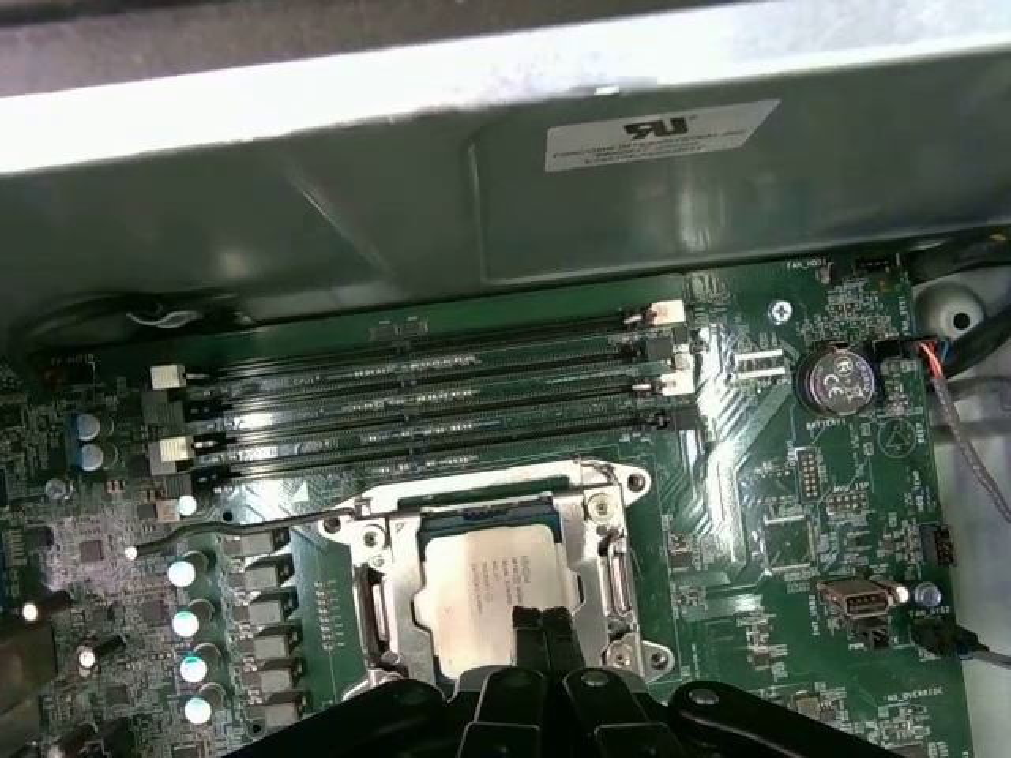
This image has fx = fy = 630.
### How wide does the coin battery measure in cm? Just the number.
2.4

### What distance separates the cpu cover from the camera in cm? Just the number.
18.7

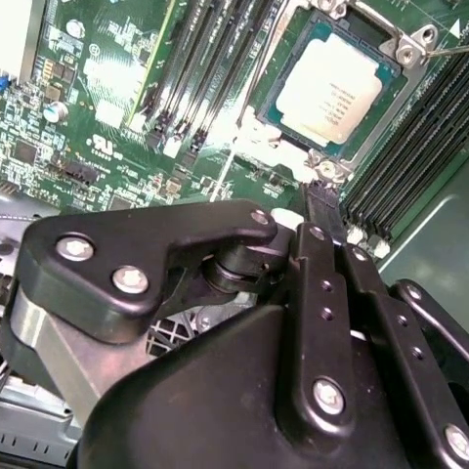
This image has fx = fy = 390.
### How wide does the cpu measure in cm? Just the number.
4.3

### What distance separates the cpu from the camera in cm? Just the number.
19.1

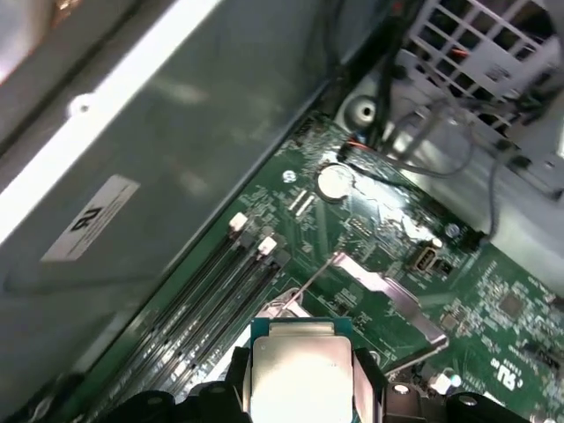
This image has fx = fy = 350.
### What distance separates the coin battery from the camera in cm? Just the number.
20.3

